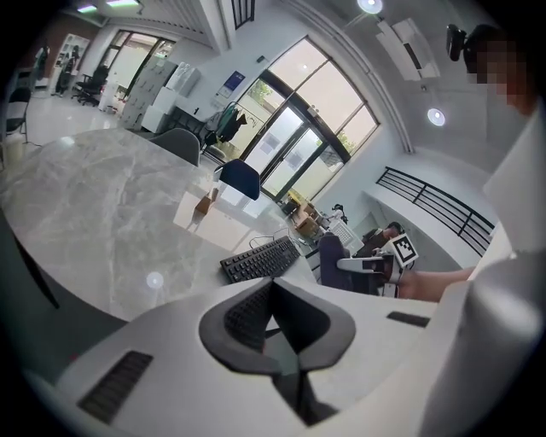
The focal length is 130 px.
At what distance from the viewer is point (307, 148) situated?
3.35 meters

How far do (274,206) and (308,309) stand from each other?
3.62 meters

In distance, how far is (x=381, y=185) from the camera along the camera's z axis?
11.403ft

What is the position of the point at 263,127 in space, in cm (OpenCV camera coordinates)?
(-20.7, -222.4, 287.9)

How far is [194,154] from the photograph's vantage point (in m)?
0.80

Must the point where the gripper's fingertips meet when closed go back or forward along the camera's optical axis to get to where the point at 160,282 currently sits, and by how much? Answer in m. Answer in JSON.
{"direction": "forward", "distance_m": 0.067}

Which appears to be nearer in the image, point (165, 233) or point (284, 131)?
point (165, 233)

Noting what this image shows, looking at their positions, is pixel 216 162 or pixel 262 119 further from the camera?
pixel 216 162

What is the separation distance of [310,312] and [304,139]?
3941mm

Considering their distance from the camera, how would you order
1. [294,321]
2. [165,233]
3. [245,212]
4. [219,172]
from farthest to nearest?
[245,212] > [219,172] > [165,233] > [294,321]

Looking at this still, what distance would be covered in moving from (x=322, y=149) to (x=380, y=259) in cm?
394.0

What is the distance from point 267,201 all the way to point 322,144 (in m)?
2.31

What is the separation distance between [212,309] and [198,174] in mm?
647

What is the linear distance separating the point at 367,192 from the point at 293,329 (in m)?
5.03

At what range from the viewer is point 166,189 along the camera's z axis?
34.7cm

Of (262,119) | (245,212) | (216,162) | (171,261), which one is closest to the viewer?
(171,261)

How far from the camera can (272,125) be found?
2919mm

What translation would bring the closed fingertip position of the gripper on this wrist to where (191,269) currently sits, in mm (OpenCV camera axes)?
(-181, 64, 132)

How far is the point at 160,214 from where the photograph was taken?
0.28 metres

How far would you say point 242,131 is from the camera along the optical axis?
112.71 inches

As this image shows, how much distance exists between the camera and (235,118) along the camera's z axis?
2.39 meters

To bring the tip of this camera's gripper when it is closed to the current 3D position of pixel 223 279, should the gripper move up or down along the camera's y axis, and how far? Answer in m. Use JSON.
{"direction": "down", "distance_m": 0.100}

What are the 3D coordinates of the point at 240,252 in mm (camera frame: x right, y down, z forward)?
(-98, 115, 389)

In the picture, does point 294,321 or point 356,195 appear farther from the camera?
point 356,195

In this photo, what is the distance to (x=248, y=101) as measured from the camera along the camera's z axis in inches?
99.32

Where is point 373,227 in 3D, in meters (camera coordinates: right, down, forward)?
(3.990, 0.468, 4.270)

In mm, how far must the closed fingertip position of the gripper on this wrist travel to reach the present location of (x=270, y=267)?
316
